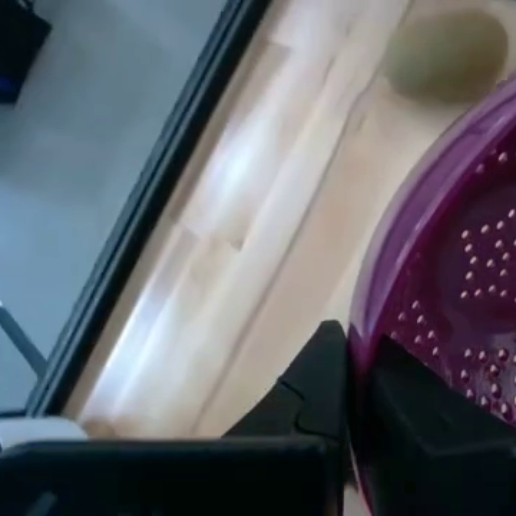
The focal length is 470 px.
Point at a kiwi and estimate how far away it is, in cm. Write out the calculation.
Pixel: (446, 56)
Endpoints: (386, 55), (506, 55)
Size in the image = 506 − 386 = 120 px
Actual size ≈ 6.9 cm
Depth = focal length × actual size / size in the image = 470 × 6.9 / 120 = 27.0 cm
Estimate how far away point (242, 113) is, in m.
0.39
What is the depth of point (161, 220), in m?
0.41
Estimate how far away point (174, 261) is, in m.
0.39
